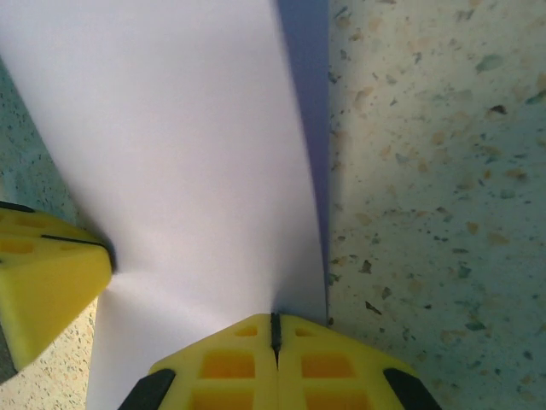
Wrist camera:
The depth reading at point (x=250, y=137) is 8 centimetres.
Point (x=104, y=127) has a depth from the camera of 11 centimetres.
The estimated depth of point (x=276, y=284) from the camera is 9 centimetres.
